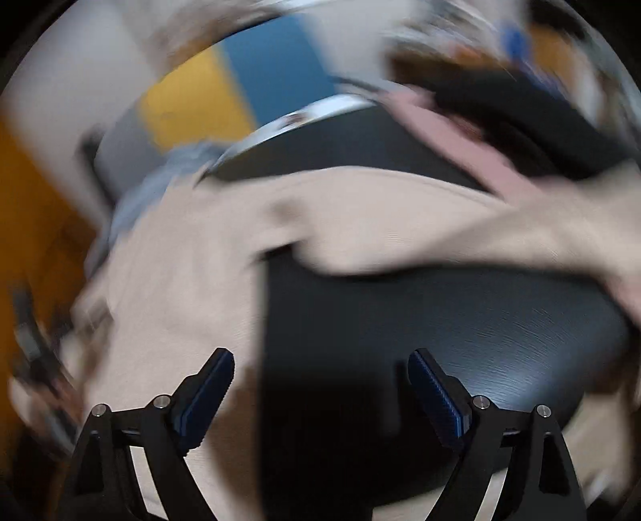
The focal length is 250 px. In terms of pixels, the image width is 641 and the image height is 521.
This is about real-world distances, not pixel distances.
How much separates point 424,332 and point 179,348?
19.9cm

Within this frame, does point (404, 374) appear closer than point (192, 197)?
Yes

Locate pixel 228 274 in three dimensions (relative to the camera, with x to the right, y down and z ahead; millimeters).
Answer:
(-87, -5, 222)

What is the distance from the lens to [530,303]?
0.410 ft

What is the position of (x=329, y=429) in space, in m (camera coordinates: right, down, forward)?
(0.005, 0.090, 0.129)

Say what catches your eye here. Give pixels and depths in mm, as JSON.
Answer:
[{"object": "sleeve", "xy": [460, 241], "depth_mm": 158}, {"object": "dark table", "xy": [440, 321], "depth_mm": 144}]

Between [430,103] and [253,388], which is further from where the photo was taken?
[430,103]

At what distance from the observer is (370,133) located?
0.301 m

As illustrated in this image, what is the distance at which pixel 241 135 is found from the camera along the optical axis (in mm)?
828

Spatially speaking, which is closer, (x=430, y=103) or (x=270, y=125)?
(x=430, y=103)

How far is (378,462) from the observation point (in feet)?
0.353

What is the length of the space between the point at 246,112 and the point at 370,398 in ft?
3.339

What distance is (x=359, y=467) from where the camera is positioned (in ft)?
0.358

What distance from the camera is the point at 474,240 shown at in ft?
0.512

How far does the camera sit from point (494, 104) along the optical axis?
0.186 meters

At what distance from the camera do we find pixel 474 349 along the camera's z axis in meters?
0.126

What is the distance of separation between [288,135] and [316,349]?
405 millimetres

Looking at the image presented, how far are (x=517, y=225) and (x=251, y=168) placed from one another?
1.227 feet
